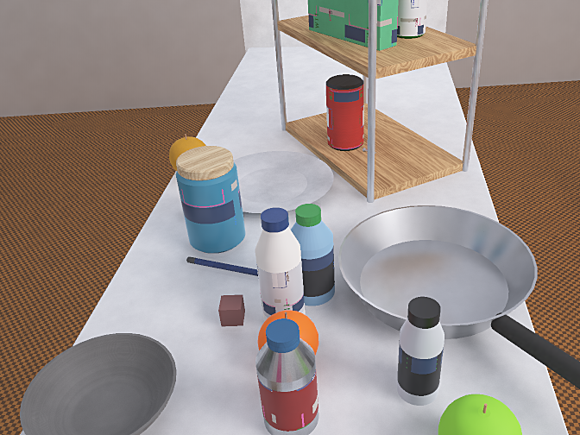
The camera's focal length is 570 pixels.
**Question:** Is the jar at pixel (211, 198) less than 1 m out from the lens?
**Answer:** Yes

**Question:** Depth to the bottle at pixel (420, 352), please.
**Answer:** The distance from the camera to the bottle at pixel (420, 352) is 0.530 m.

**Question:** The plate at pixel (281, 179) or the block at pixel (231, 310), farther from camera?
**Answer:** Of the plate at pixel (281, 179) and the block at pixel (231, 310), the more remote from the camera is the plate.

